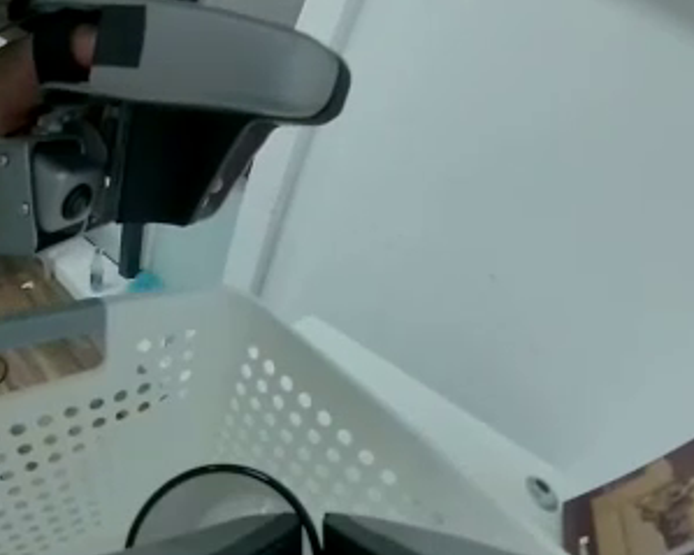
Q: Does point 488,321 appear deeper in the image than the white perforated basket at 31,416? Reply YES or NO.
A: YES.
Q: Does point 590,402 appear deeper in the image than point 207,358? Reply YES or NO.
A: YES.
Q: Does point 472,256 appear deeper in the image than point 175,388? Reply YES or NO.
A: YES.
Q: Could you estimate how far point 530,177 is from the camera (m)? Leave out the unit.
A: 0.568
